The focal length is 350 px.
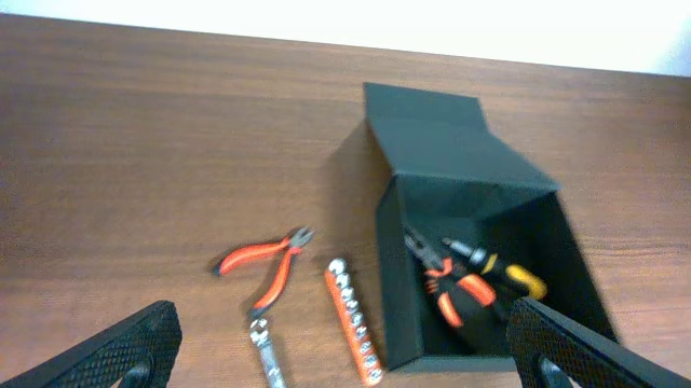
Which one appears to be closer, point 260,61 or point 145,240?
point 145,240

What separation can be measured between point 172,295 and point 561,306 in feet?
1.32

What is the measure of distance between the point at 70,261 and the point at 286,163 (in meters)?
0.25

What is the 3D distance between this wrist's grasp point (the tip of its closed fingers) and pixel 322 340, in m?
0.27

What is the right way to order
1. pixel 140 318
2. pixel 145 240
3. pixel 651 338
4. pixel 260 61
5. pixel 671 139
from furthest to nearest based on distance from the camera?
pixel 671 139 → pixel 260 61 → pixel 651 338 → pixel 145 240 → pixel 140 318

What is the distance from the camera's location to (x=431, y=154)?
425mm

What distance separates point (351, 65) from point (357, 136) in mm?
161

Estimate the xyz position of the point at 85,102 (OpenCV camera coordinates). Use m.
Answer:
(-0.333, -0.118, 0.443)

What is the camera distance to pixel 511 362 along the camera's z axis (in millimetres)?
299

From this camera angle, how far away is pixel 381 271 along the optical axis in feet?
1.26

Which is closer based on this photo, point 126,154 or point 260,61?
point 126,154

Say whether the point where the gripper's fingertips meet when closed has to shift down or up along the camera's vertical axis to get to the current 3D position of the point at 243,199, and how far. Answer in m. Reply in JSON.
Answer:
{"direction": "up", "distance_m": 0.028}

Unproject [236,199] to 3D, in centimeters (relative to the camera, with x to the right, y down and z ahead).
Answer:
(-12.7, 0.6, 40.7)

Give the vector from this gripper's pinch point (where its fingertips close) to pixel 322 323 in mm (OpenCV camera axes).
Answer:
(-23, 95, 254)

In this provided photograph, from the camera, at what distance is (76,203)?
36.9 centimetres

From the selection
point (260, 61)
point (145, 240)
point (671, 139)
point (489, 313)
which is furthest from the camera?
point (671, 139)

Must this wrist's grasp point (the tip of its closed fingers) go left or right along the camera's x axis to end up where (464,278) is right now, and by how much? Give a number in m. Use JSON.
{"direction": "right", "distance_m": 0.132}

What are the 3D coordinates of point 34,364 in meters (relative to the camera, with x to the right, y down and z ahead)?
(-0.259, 0.141, 0.288)

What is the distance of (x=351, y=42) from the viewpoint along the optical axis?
622 mm

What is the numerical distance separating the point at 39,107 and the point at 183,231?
255mm

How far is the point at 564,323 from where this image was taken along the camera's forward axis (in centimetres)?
7.5

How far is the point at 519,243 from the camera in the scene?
445 millimetres

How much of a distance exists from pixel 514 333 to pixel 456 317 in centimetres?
29.8

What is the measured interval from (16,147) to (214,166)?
0.705ft

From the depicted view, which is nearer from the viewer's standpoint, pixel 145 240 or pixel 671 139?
pixel 145 240

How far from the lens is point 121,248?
352 millimetres

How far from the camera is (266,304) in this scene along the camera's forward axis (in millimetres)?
338
